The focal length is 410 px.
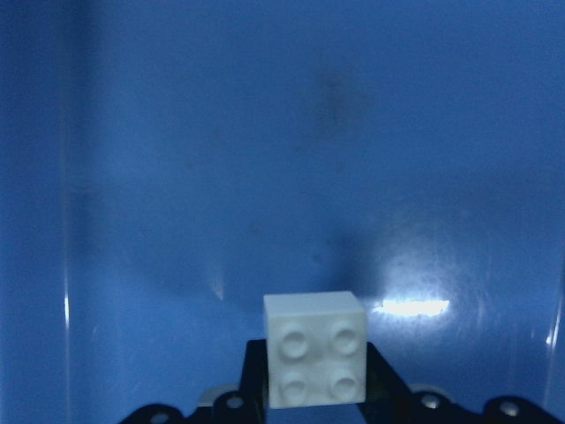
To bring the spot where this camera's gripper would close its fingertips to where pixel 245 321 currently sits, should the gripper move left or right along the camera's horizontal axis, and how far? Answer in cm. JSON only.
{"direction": "left", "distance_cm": 3.0}

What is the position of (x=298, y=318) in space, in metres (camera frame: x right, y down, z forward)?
(0.005, 0.034, 0.134)

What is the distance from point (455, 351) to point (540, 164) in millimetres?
90

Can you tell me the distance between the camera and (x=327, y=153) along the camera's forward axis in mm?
173

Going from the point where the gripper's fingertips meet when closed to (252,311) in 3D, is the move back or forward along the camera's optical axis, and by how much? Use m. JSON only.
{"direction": "forward", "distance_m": 0.023}

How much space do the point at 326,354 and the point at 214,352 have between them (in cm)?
6.9

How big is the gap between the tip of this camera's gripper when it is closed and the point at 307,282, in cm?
3.4

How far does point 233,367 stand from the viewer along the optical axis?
187mm

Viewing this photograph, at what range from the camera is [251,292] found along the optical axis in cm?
18.2

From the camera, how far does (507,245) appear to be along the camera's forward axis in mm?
180

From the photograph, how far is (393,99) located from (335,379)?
112 mm

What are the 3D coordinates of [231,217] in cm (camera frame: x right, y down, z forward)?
(-2.3, 0.2, 17.7)

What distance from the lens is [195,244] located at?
0.179 m

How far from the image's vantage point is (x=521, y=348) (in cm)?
18.7

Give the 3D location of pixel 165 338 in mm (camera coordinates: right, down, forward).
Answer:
(-54, 56, 184)

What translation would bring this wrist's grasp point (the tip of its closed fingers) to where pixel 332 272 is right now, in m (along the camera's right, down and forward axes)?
(0.008, -0.032, 0.020)

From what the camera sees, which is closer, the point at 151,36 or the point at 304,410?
the point at 151,36

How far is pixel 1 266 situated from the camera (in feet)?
0.495

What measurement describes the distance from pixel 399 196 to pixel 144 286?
0.388 ft

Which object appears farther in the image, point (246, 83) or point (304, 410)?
point (304, 410)

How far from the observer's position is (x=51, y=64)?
0.162 metres

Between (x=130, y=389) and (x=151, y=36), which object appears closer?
(x=151, y=36)

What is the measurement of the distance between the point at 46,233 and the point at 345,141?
0.129 meters

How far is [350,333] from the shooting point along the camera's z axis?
0.136 m

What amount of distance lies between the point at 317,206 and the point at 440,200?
53 mm
